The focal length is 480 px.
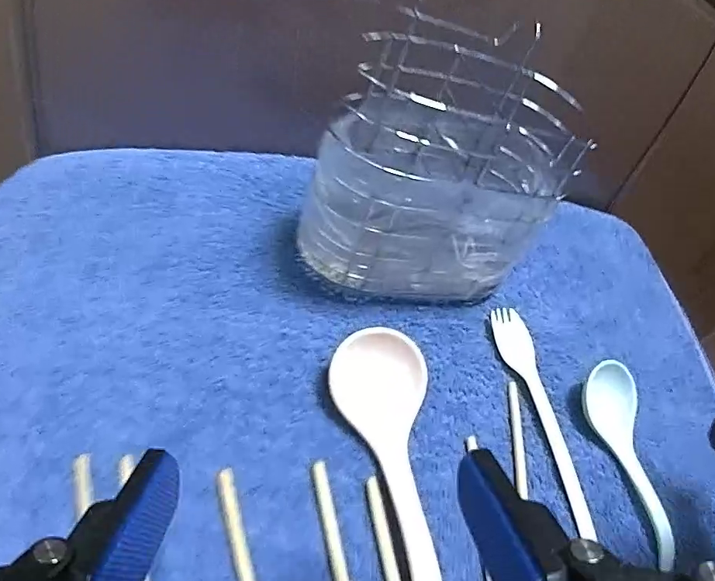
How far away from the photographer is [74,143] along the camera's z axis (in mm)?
306

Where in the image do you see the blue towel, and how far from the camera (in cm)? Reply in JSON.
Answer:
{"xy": [172, 285], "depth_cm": 25.3}

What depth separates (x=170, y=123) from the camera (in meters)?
0.318

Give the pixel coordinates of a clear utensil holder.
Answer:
(424, 208)

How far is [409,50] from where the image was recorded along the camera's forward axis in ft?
1.014

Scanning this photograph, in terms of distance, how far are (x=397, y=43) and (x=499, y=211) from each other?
15.0 centimetres

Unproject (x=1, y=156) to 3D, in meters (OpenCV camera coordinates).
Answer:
(-0.279, -0.114, 0.291)

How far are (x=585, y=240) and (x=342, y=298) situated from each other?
0.257 meters

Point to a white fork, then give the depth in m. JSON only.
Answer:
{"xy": [554, 436], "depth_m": 0.249}

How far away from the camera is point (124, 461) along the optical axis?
0.184 m

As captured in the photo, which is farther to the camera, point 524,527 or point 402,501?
point 402,501

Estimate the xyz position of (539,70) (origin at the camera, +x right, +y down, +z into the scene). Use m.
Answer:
(0.147, -0.177, 0.334)

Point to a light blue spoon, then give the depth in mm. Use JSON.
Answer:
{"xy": [622, 425], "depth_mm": 262}

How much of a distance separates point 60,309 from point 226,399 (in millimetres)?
107

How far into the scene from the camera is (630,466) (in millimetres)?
247

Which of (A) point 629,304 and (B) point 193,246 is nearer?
(B) point 193,246

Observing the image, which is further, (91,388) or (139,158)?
(139,158)

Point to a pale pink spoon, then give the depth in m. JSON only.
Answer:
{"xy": [389, 425], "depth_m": 0.221}

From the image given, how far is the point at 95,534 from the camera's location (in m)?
0.073

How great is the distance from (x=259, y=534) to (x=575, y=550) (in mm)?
149

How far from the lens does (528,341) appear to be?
289 mm

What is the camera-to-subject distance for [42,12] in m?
0.221
